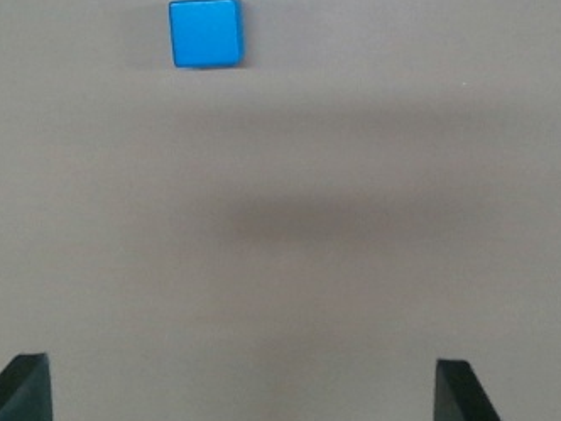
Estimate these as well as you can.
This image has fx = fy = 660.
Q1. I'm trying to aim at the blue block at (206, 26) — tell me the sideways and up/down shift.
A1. left: 4.9 cm, up: 10.2 cm

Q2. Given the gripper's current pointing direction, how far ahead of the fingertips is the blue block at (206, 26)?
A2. 34.1 cm

